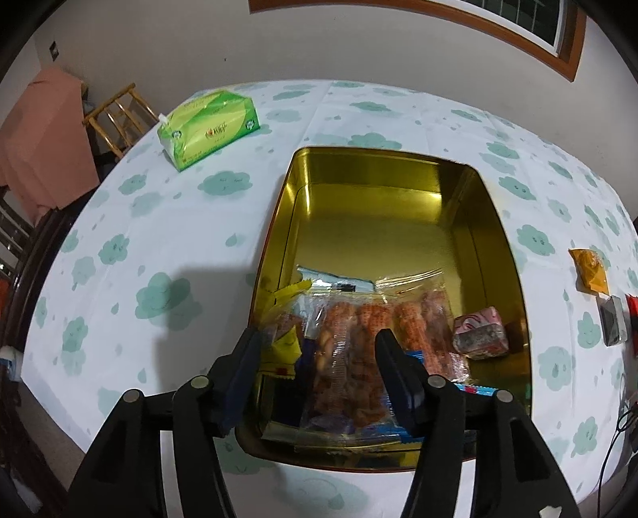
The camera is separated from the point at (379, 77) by 866 mm.
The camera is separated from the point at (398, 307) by 159 mm.
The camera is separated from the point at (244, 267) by 205 mm.
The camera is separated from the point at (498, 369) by 136 mm.
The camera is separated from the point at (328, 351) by 131 mm.
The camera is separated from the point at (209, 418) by 60 mm.
